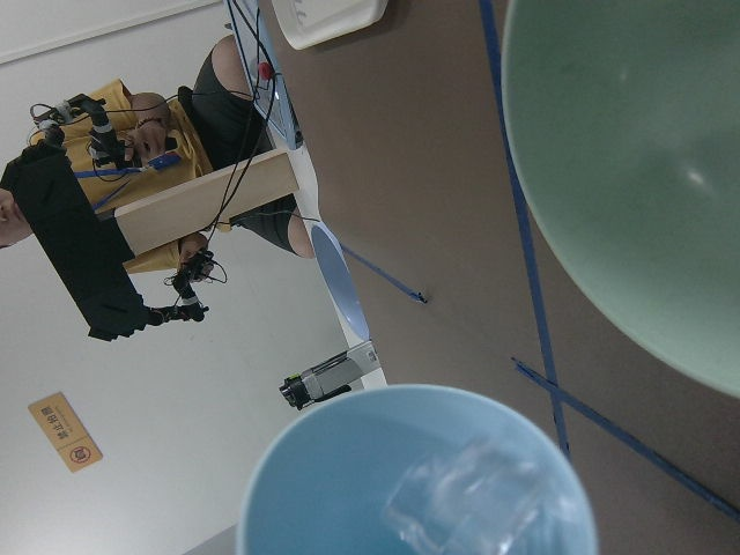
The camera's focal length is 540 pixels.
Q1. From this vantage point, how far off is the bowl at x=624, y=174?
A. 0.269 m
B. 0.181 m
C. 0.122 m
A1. B

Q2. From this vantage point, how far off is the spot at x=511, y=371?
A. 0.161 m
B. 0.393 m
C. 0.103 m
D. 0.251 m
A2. B

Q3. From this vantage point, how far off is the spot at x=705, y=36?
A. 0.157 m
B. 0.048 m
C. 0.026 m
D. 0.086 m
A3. A

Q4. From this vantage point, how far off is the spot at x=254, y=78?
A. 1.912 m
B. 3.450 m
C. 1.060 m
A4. C

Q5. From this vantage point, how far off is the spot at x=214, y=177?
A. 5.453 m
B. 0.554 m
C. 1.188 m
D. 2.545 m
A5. C

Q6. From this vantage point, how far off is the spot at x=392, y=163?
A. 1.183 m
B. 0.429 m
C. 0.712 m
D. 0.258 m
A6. B

